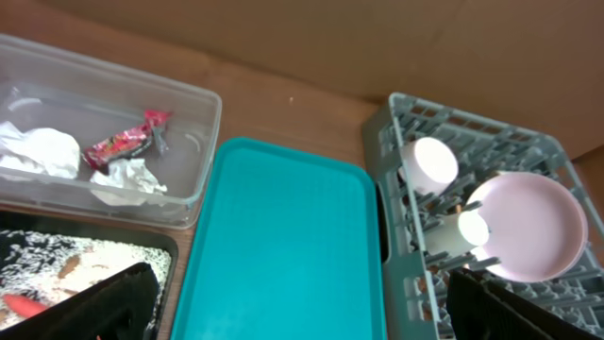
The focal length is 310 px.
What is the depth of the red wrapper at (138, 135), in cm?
43.0
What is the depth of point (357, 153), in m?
0.644
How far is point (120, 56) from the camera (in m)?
0.556
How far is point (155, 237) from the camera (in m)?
0.425
